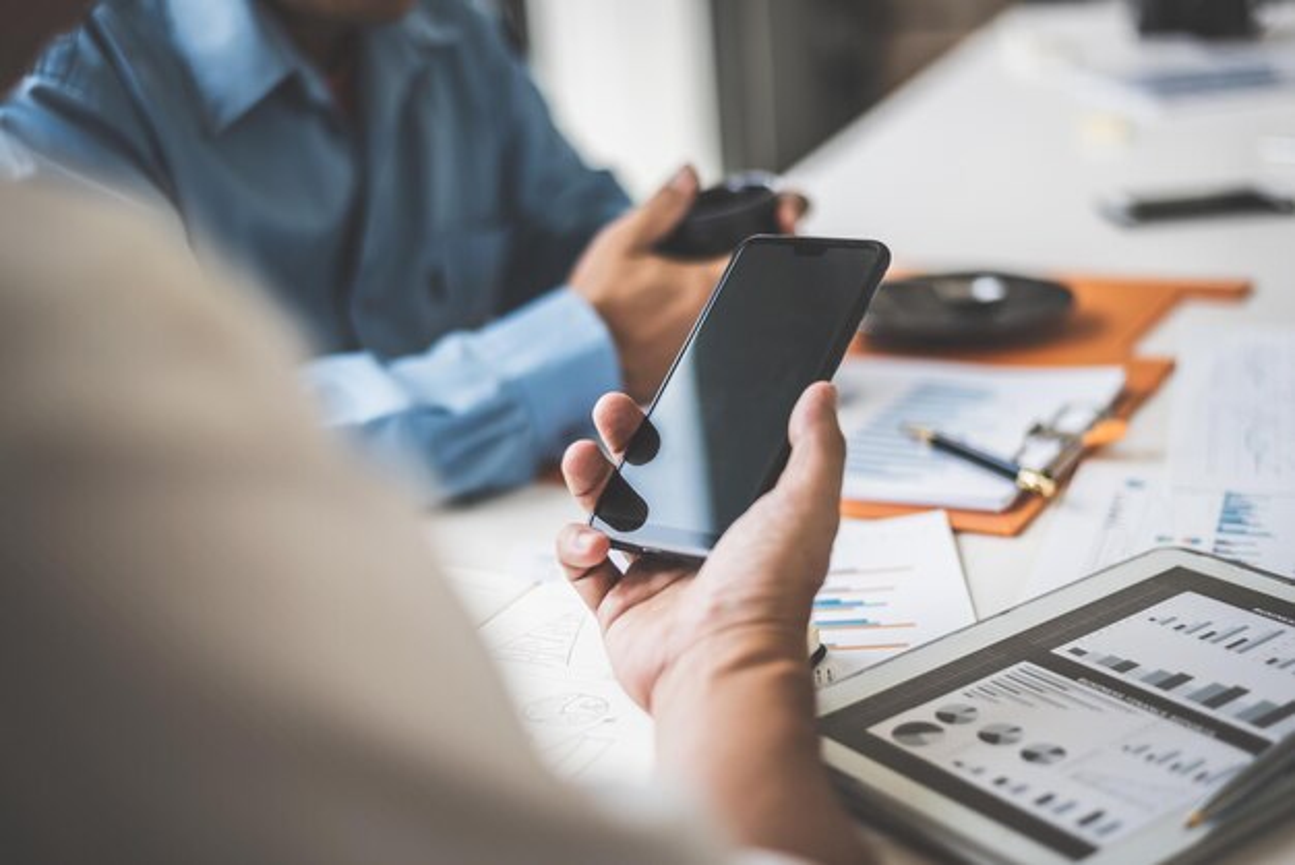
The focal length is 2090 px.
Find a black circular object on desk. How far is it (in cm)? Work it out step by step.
Location: (967, 309)
Endpoints: (863, 319), (1072, 303)
Size in pixels = √((1072 − 863)² + (319 − 303)²) = 210 px
Actual size ≈ 14.5 cm
Depth = focal length × actual size ÷ size in pixels = 2090 × 14.5 ÷ 210 = 144.3 cm
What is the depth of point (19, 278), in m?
0.76
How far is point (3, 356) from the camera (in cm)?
74.8
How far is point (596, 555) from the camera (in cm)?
104.4
